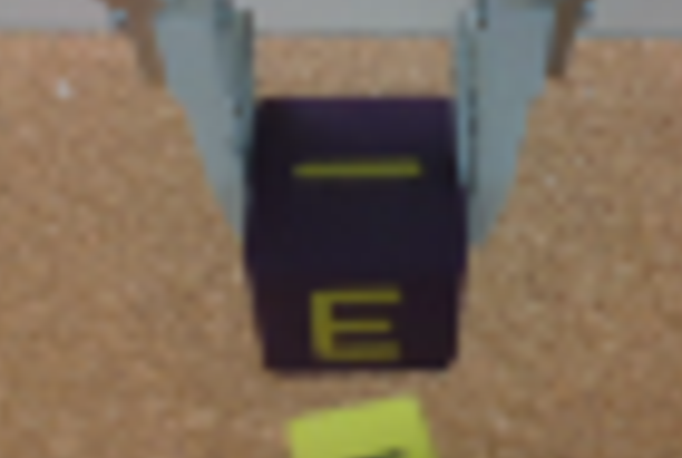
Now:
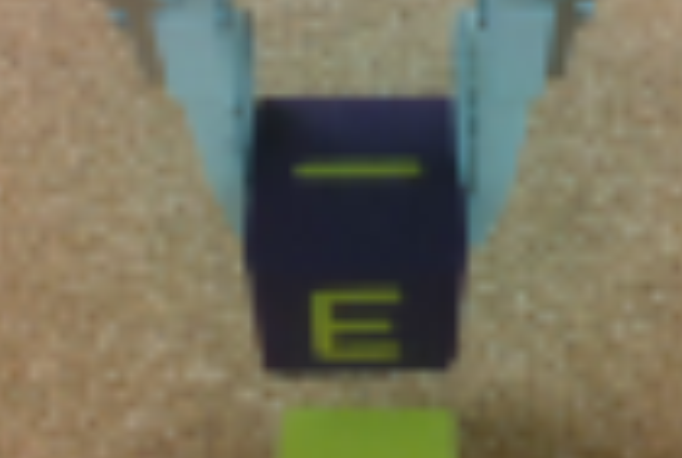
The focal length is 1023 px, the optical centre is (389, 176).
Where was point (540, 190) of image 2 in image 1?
hidden
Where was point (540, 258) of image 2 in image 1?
hidden
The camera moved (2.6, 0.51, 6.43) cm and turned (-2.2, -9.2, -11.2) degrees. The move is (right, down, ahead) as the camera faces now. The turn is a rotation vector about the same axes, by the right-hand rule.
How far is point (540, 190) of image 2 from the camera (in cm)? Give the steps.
Match in image 1: hidden, so can't triangulate
Depth by eye ≈ 29.3 cm
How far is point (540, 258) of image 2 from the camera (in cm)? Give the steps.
Match in image 1: hidden, so can't triangulate
Depth by eye ≈ 27.6 cm
